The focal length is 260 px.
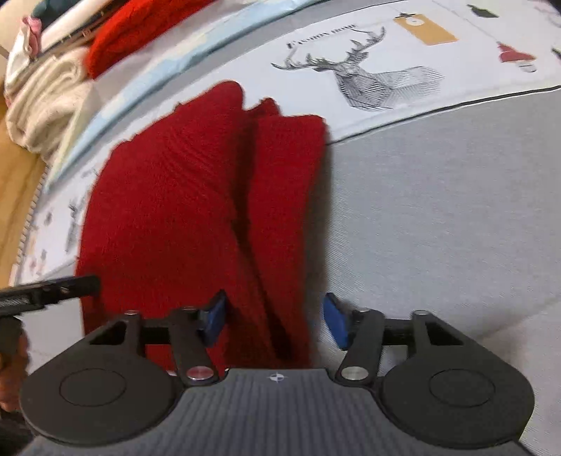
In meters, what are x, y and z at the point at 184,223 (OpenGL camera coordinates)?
(-0.062, 0.007, -0.167)

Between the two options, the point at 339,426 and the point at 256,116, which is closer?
the point at 339,426

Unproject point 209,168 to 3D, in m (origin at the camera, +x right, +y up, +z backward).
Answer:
(-0.049, 0.047, -0.179)

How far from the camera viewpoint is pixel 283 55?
1.138ft

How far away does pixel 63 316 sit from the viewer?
14.41 inches

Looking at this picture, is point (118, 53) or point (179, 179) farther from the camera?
point (118, 53)

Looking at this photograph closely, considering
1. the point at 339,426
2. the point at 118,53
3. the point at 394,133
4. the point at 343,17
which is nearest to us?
the point at 339,426

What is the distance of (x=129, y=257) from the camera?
184 millimetres

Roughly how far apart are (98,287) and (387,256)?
24.8 centimetres

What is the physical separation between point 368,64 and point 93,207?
1.210 ft

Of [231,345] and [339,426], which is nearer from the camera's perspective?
[339,426]

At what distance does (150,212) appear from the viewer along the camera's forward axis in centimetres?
18.1

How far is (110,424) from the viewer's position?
0.03 metres

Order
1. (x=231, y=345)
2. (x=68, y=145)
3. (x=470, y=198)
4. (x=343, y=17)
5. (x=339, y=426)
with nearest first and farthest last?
1. (x=339, y=426)
2. (x=231, y=345)
3. (x=470, y=198)
4. (x=343, y=17)
5. (x=68, y=145)

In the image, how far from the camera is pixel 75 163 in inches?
25.83

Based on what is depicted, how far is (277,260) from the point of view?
0.15m

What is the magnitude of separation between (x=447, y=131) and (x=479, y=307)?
0.15 metres

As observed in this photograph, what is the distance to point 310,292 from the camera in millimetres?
196

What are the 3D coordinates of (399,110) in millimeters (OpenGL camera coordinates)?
(121, 123, -221)

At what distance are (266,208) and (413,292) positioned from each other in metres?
0.12

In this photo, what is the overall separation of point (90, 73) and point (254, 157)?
82.0cm

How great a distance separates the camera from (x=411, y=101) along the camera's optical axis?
0.22 metres

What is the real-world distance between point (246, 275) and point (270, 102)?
8.59 inches
